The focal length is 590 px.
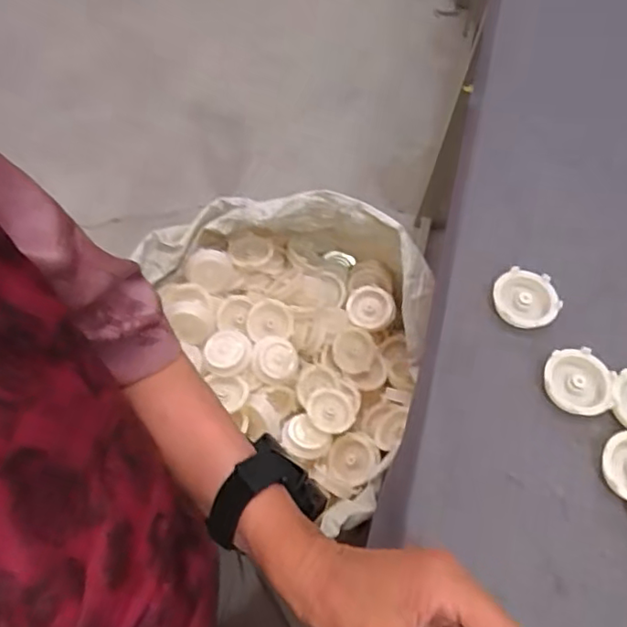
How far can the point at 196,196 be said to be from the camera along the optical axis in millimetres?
1679

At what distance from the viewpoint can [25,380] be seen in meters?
0.25

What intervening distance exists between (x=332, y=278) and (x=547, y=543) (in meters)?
0.45

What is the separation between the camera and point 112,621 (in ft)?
0.95

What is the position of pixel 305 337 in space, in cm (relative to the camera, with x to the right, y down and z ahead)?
(-1.0, 3.1, 74.7)

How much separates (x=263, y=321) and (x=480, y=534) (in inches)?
14.38

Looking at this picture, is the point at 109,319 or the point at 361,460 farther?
the point at 361,460

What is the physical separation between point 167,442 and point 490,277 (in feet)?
1.08

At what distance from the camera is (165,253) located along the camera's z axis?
71.8 cm

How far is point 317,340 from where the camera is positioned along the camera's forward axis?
0.75m

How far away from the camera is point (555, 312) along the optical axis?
0.53 meters

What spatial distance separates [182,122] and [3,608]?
1624 mm

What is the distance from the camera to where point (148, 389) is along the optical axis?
1.285 ft

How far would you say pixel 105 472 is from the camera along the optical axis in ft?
0.95

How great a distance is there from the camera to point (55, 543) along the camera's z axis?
0.25m

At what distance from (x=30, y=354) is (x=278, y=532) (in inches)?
7.05

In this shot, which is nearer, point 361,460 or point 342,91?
point 361,460

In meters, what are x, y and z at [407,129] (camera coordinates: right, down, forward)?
(0.314, -0.617, 1.964)

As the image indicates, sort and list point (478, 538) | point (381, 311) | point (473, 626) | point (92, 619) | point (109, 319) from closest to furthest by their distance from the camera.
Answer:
point (92, 619)
point (473, 626)
point (109, 319)
point (478, 538)
point (381, 311)

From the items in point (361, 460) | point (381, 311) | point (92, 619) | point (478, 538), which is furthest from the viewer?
point (381, 311)

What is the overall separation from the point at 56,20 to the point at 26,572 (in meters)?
2.19

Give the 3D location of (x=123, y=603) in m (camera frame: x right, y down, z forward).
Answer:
(-0.096, 0.146, 0.296)

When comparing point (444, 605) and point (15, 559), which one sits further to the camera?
point (444, 605)
